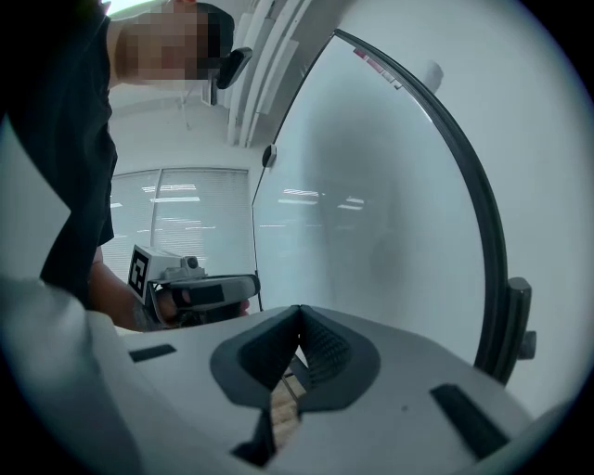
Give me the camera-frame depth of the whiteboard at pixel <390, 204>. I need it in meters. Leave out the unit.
0.151
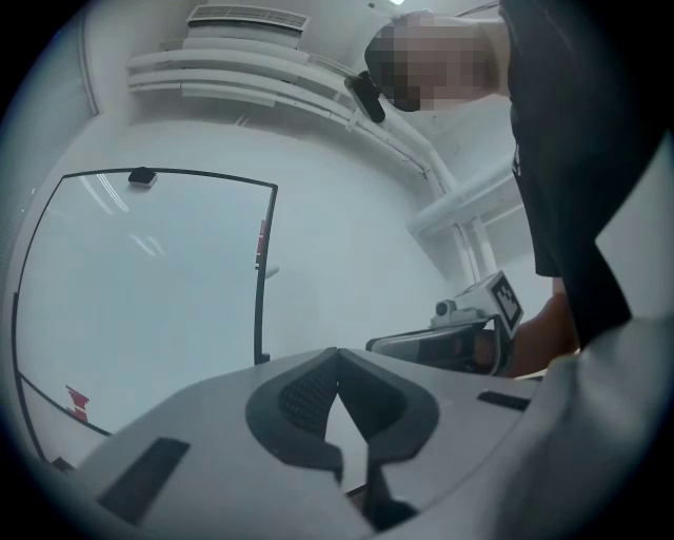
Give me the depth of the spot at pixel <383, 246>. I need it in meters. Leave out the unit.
1.183
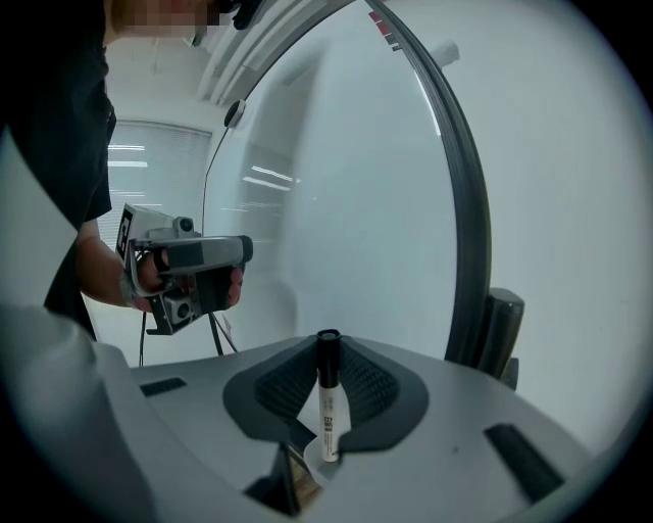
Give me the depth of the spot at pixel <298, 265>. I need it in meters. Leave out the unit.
0.182
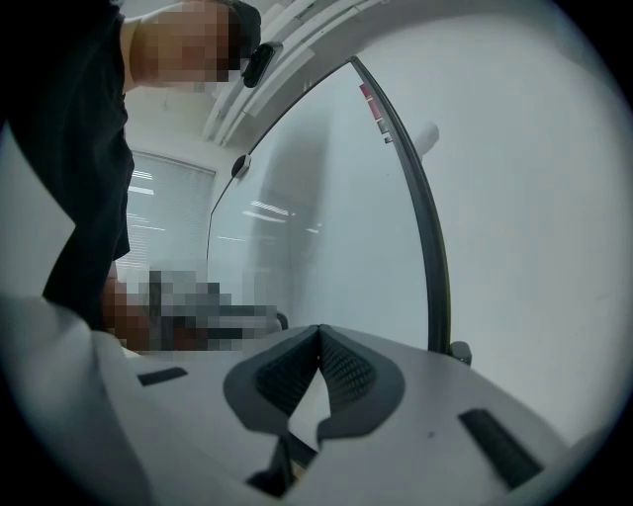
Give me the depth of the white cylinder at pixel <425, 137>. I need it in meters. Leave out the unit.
0.134
